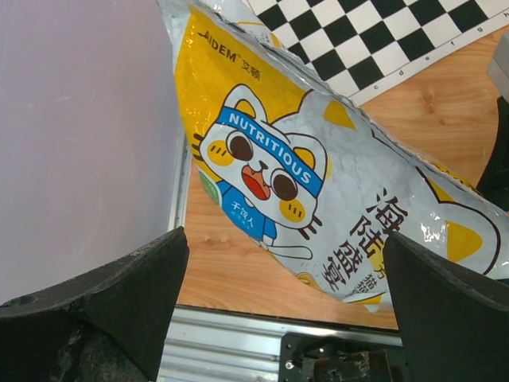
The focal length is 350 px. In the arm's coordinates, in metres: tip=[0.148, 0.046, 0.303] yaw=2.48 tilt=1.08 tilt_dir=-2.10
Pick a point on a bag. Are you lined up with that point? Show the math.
Bag: pixel (317, 185)
Where the gripper would land if lowered vertically: (320, 243)
Gap right in the picture ≈ 0.003 m
Gap up in the picture ≈ 0.039 m
Picture right, in the arm's axes = (cos(yaw), sin(yaw)) = (cos(2.48), sin(2.48)) = (-0.789, 0.614)
Picture up, in the arm's axes = (-sin(yaw), cos(yaw)) = (-0.614, -0.789)
Move = gap right × picture right + gap up × picture up = 0.003 × (-0.789, 0.614) + 0.039 × (-0.614, -0.789) = (-0.026, -0.029) m
Goal = tip + move = (0.148, 0.046) + (-0.026, -0.029) = (0.122, 0.017) m
Length of the move = √((-0.026)² + (-0.029)²) = 0.039 m
Lined up (within 0.02 m)? 0.039 ≥ 0.02, so no
